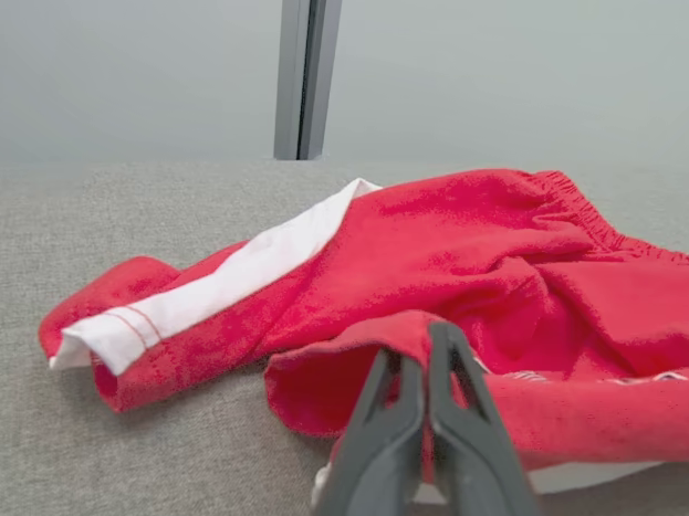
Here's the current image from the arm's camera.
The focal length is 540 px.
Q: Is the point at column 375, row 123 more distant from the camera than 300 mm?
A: yes
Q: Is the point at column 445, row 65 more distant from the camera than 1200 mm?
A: no
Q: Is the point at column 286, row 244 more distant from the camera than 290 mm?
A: no
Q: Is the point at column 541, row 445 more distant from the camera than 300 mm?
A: no
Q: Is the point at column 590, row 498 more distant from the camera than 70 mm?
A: yes
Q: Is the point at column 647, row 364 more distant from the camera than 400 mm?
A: no
